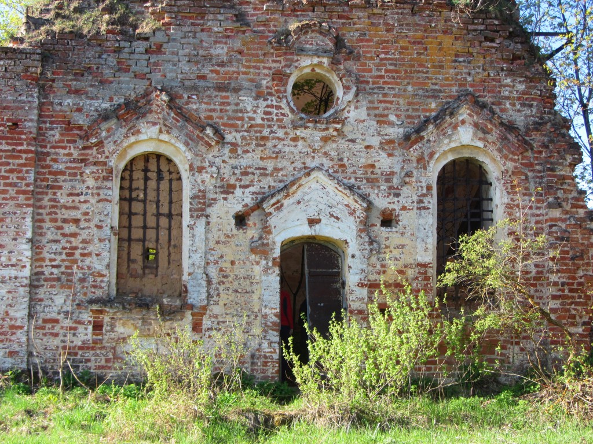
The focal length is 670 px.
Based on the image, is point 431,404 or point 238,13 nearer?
point 431,404

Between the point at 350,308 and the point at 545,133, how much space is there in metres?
3.91

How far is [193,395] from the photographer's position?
24.5 ft

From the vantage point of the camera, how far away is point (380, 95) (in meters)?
9.70

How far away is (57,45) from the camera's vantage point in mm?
9359

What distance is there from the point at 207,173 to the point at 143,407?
11.1 ft

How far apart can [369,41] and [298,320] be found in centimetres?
487

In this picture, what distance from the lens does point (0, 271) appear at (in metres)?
8.84

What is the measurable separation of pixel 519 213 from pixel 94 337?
6.21 meters

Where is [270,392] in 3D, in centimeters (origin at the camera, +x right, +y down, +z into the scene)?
(-34, 221, 863)

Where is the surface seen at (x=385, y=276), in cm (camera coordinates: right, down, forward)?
(125, 76, 938)

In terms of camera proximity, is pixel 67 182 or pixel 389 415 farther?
pixel 67 182

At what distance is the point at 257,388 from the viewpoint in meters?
8.80

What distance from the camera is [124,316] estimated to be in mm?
8977

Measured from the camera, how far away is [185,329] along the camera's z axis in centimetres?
868

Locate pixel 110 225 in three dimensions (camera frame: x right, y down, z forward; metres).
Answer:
(-2.54, 0.04, 9.15)

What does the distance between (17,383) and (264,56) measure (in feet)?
18.2

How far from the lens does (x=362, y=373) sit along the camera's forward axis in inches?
318

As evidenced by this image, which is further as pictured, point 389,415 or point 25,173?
point 25,173

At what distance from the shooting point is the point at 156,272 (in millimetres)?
9336

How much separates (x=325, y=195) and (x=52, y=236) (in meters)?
3.77
